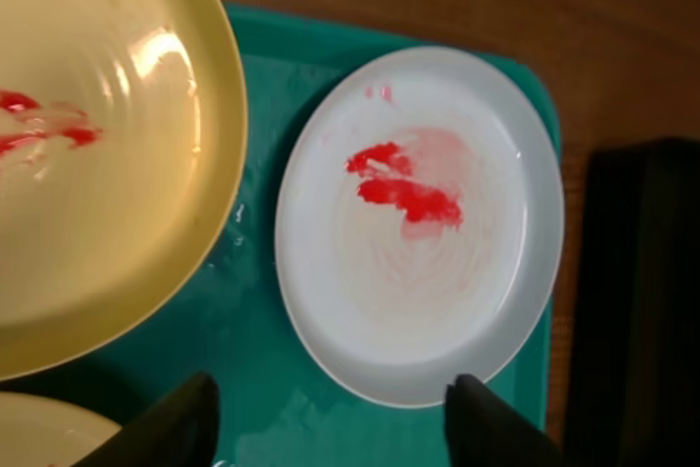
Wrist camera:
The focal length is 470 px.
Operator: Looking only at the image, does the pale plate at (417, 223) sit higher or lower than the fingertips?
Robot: Higher.
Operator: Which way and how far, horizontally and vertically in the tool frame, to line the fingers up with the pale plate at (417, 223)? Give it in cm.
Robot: 4.7 right, 3.7 down
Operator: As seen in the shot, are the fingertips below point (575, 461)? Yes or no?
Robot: No.
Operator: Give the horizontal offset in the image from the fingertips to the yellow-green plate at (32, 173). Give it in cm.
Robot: 11.0 left
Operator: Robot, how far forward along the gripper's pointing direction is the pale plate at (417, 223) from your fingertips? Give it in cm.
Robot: 16.1
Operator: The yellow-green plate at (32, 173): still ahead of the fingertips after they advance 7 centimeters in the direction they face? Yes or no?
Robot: Yes.
